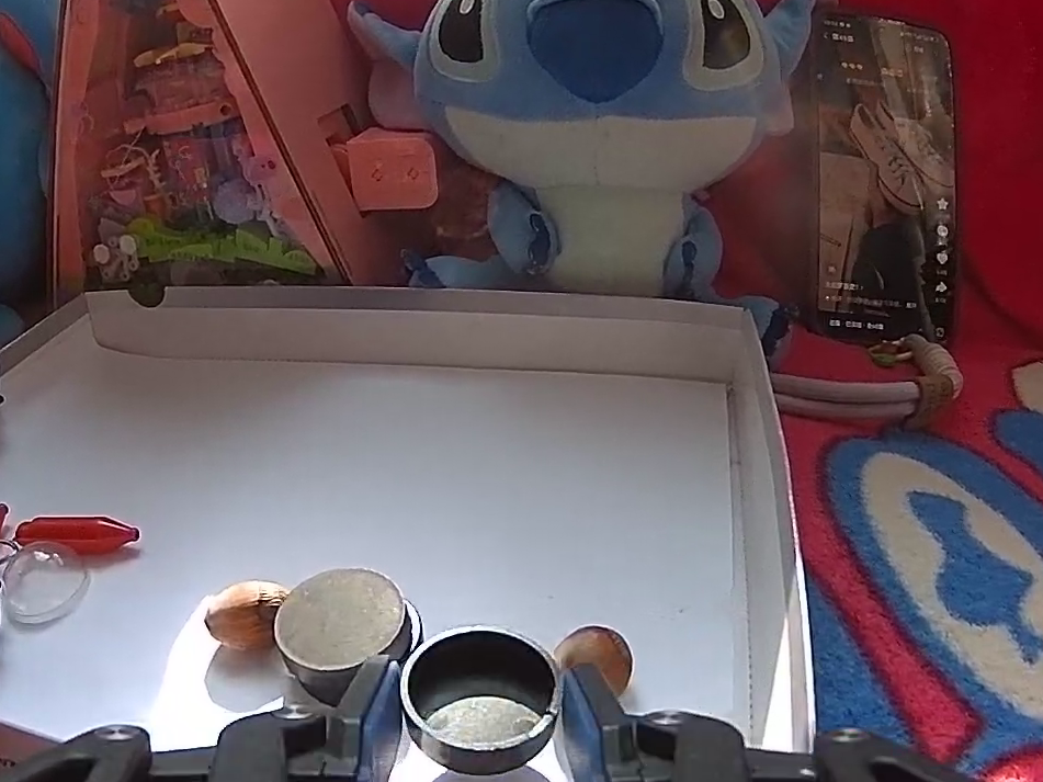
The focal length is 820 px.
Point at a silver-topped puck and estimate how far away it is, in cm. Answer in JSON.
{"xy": [342, 627], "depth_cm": 19.4}
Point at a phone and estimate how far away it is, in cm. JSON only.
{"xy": [880, 172], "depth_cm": 33.8}
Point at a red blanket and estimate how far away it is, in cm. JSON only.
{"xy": [1039, 573], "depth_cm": 21.3}
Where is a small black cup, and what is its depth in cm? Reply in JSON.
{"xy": [482, 699], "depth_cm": 15.4}
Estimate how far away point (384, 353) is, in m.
0.334
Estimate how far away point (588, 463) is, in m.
0.274
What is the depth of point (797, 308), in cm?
36.2
